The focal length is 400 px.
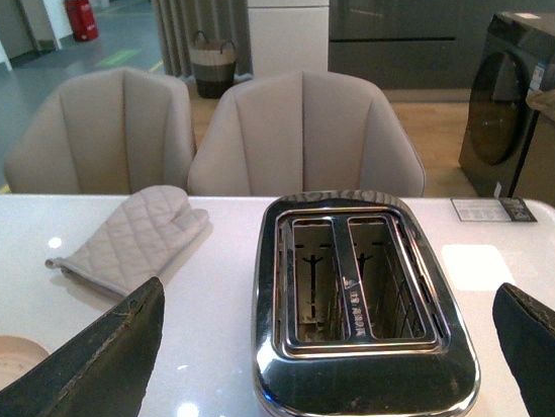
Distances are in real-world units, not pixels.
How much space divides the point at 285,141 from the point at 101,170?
477mm

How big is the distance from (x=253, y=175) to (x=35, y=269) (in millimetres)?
452

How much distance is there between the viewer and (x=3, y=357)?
485 millimetres

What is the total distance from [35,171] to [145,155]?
0.817ft

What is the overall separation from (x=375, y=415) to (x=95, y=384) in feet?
0.680

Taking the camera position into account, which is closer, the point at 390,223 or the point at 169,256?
the point at 390,223

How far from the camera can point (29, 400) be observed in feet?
0.209

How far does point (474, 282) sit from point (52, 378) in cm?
61.0

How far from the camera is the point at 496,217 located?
2.303ft

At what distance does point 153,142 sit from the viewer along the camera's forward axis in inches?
37.60

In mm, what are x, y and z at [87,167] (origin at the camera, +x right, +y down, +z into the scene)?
(-473, -102, 1019)

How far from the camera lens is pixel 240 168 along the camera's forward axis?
88.8 cm

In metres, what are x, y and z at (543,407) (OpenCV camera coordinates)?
(0.055, 0.041, 0.081)

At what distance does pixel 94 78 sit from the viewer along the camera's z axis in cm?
97.1

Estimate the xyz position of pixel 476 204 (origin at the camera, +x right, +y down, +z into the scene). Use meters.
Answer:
(0.372, -0.007, 0.734)

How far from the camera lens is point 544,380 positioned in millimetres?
80

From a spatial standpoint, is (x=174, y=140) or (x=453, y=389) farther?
(x=174, y=140)

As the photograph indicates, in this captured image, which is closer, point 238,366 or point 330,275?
point 330,275

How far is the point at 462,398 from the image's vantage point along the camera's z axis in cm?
23.8

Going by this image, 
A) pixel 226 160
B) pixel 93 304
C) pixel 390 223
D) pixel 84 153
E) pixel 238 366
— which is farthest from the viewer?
pixel 84 153

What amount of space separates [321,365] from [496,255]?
0.483m

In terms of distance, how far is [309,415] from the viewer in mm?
238

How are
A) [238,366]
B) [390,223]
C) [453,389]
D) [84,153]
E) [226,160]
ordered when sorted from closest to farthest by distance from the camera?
[453,389] < [390,223] < [238,366] < [226,160] < [84,153]
